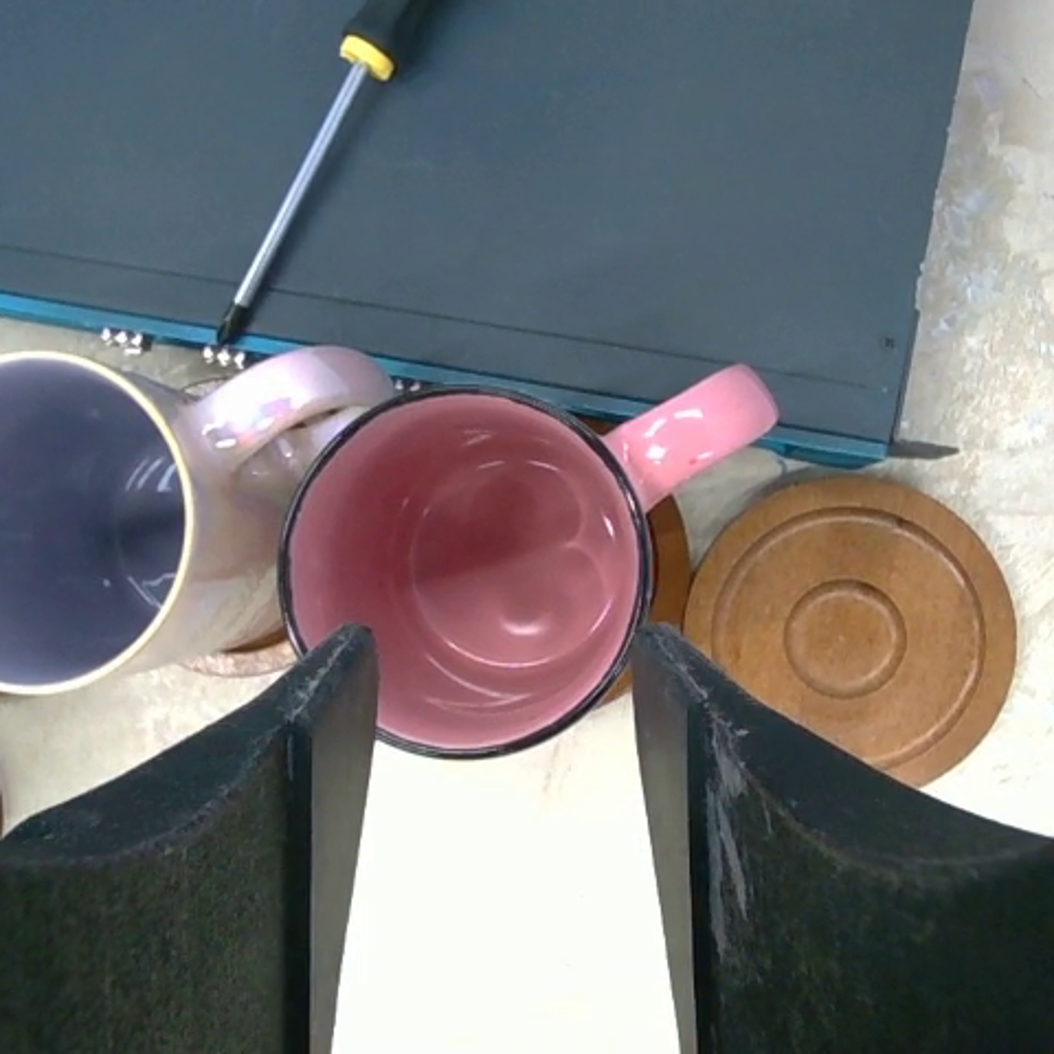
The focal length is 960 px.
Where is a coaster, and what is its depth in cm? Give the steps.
Location: (848, 613)
Edges: (728, 529), (1004, 695)
Apparent size = √((1004 - 728)² + (695 - 529)²) = 322 px
Actual size ≈ 10.6 cm
Depth = focal length × actual size / apparent size = 960 × 10.6 / 322 = 31.6 cm
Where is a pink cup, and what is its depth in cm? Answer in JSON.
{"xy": [466, 539], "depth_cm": 33.0}
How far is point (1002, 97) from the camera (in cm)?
32.7
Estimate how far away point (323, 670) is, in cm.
11.8
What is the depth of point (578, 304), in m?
0.300
